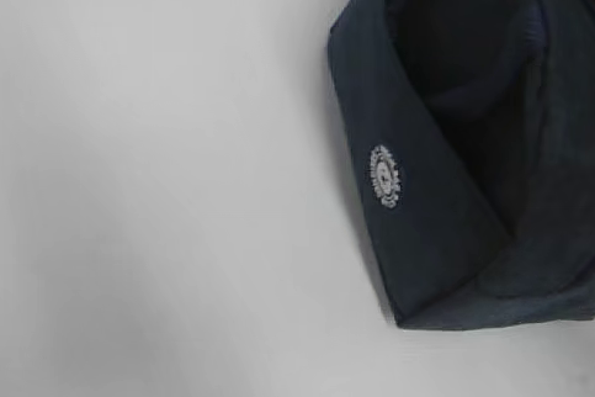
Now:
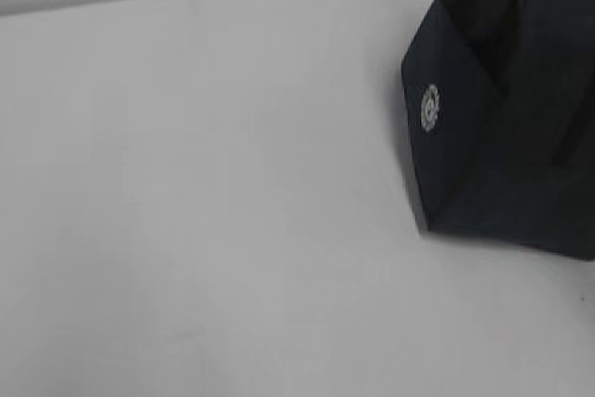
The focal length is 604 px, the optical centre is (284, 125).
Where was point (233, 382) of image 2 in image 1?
out of view
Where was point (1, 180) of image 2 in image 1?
out of view
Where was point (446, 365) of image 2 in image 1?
out of view
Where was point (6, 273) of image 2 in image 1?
out of view
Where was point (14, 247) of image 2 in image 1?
out of view
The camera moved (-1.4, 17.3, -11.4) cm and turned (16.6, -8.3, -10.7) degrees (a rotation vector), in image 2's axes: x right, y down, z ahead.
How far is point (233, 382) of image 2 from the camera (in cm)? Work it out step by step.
Same point in image 1: out of view, so can't triangulate
Depth ≈ 36.4 cm
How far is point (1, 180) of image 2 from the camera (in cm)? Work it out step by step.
Same point in image 1: out of view, so can't triangulate
Depth ≈ 46.7 cm
